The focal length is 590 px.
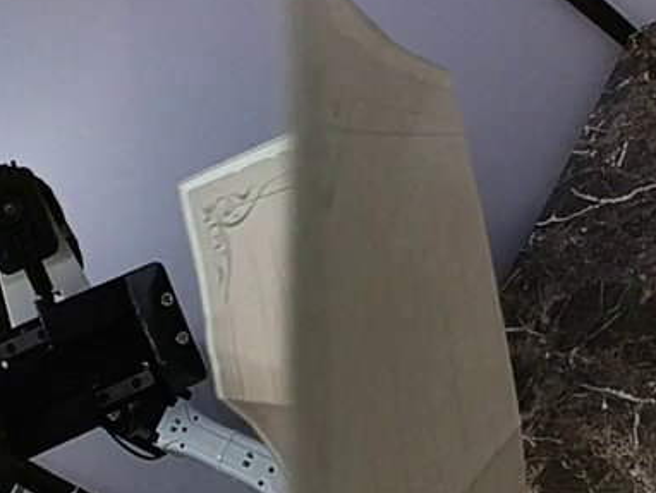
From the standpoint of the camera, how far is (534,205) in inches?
31.85

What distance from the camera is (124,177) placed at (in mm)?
727

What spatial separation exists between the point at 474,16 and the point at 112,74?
1.665 ft

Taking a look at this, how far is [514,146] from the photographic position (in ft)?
2.637

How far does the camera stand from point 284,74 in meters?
0.758

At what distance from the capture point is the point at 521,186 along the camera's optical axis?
0.805 metres

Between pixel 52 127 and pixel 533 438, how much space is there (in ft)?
2.229

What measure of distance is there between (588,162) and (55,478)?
0.832 m

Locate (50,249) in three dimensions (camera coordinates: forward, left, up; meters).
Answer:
(0.291, 0.148, 0.001)

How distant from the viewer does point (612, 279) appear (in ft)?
1.754

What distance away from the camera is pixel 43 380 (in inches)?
11.54

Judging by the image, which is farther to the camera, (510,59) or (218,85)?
(510,59)

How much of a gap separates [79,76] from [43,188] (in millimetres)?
498

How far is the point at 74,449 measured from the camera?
0.718 metres

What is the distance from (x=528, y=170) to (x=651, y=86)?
0.221 meters

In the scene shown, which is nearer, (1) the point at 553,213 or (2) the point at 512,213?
(1) the point at 553,213

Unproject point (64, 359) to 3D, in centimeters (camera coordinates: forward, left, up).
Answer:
(29.6, 14.5, -5.9)

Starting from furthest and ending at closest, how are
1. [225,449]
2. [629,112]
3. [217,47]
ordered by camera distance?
1. [217,47]
2. [629,112]
3. [225,449]

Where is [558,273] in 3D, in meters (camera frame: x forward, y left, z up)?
(0.631, -0.261, -0.028)

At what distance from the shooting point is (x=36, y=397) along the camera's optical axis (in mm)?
289

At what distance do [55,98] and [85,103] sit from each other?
0.042m

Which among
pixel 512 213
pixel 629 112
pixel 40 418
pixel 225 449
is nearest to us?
pixel 40 418
